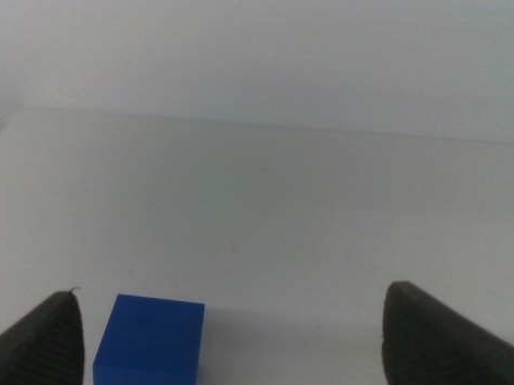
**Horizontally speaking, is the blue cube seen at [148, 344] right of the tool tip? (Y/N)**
N

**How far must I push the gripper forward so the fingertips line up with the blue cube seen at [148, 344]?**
110 mm

